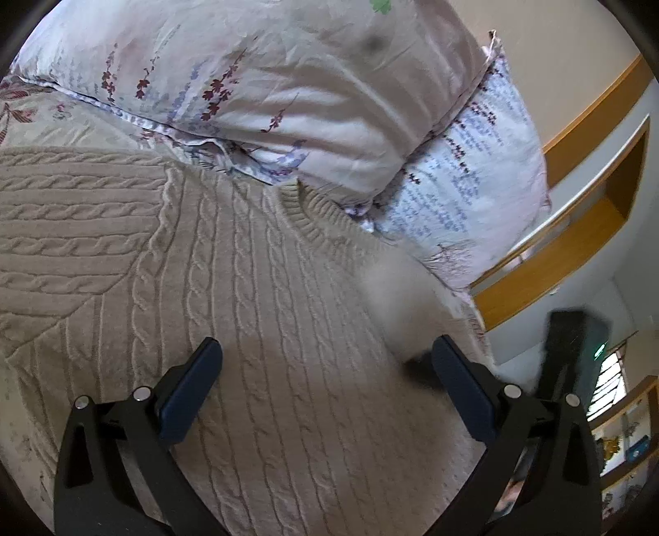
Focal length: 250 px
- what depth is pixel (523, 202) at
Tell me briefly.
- Roughly 38.6cm from the viewpoint.
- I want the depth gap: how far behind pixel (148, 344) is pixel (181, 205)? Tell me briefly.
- About 5.3cm.
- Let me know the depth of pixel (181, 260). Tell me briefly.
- Roughly 12.2cm.
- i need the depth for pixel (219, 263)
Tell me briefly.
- Roughly 14.2cm.
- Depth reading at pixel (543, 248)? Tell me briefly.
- Maybe 130.0cm.
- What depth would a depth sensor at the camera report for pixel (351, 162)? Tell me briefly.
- Pixel (351, 162) sits about 23.6cm away.
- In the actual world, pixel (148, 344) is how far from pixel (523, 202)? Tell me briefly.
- 58.3cm
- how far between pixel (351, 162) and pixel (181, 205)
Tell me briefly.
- About 16.6cm, straight-line.
